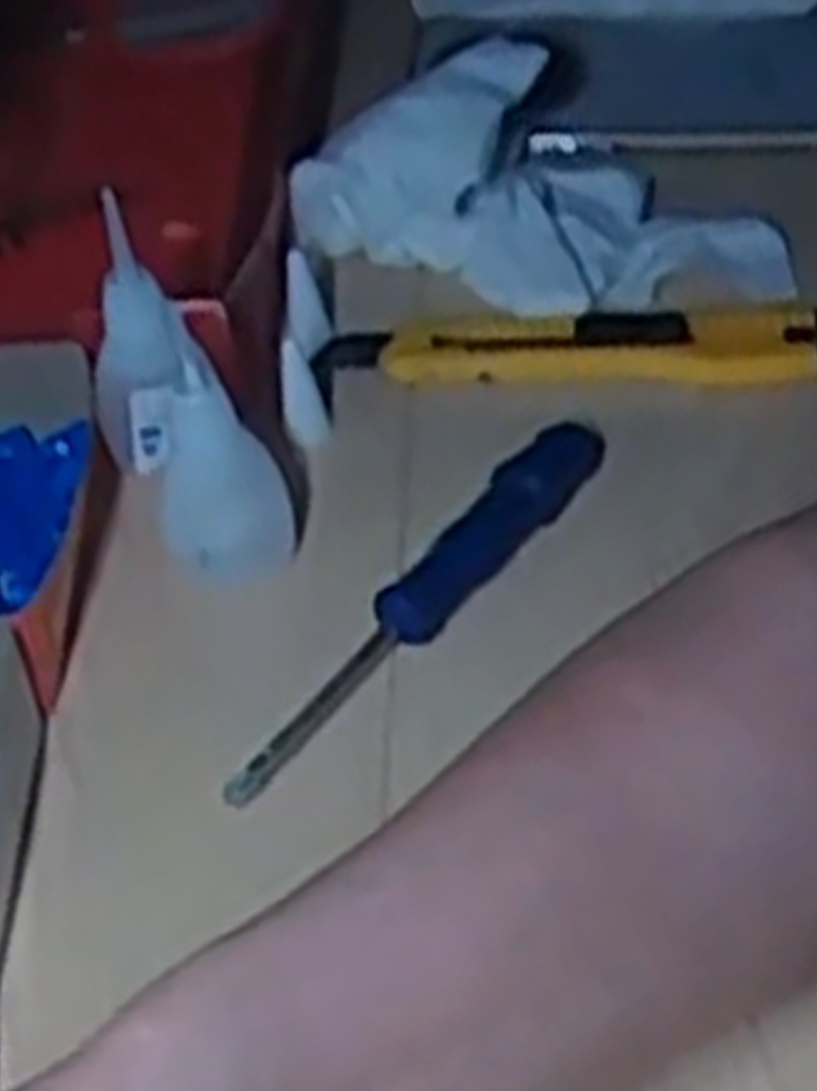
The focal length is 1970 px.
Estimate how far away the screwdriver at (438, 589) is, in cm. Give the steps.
Edges: (222, 797), (592, 428)
Actual size across the line of sight ~ 14.7 cm
Size in pixels = sqrt((592 - 222)**2 + (797 - 428)**2) = 523 px
Distance from the camera = focal length * actual size / size in pixels = 1970 * 14.7 / 523 = 55.4 cm
